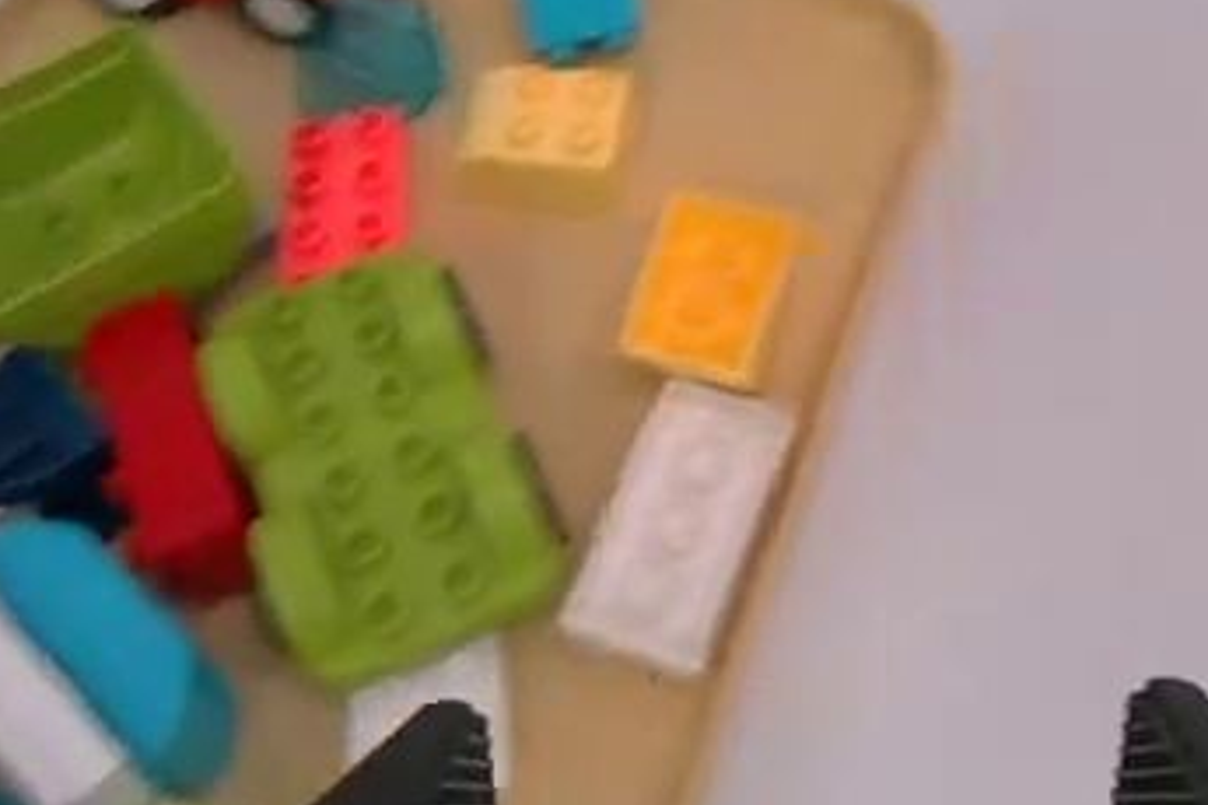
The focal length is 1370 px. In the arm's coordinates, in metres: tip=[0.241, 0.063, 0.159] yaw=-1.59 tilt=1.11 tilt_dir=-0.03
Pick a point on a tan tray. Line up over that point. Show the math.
Tan tray: at (884, 85)
Going straight down, the gripper lands: below the image
Offset right in the image ≈ 0.025 m
Offset up in the image ≈ 0.248 m
Image right, in the arm's axes = (cos(yaw), sin(yaw)) = (cos(-1.59), sin(-1.59)) = (-0.019, -1.000)
Image up, in the arm's axes = (-sin(yaw), cos(yaw)) = (1.000, -0.019)
Move = offset right × image right + offset up × image up = 0.025 × (-0.019, -1.000) + 0.248 × (1.000, -0.019) = (0.248, -0.030) m
Goal = tip + move = (0.241, 0.063) + (0.248, -0.030) = (0.489, 0.033) m
Length of the move = √(0.248² + (-0.030)²) = 0.250 m
Already lined up (within 0.02 m)? 0.250 ≥ 0.02, so no
